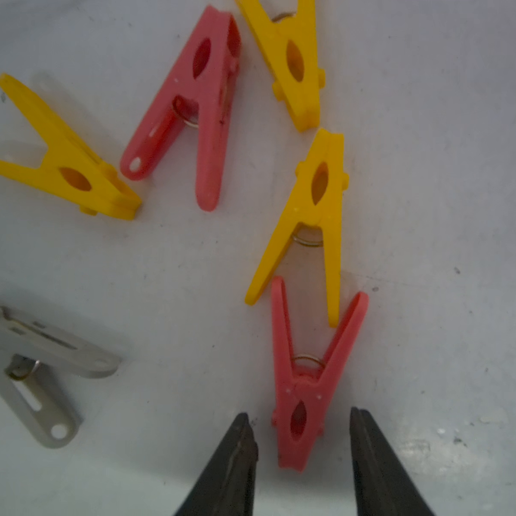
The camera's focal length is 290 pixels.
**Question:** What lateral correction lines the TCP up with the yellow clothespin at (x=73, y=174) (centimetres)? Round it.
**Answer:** 7 left

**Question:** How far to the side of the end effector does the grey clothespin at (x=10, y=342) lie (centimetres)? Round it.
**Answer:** 9 left

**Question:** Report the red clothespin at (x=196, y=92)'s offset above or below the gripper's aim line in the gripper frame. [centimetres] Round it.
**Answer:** 9 up

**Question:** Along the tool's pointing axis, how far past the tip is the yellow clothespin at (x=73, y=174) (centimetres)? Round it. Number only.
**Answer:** 3

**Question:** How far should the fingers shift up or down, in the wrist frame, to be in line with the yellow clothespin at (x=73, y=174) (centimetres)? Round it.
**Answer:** 7 up

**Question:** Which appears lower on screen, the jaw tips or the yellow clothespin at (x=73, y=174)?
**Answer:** the jaw tips

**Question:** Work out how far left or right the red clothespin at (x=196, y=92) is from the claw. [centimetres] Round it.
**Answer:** 3 left

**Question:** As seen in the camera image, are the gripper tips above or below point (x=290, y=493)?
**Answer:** above

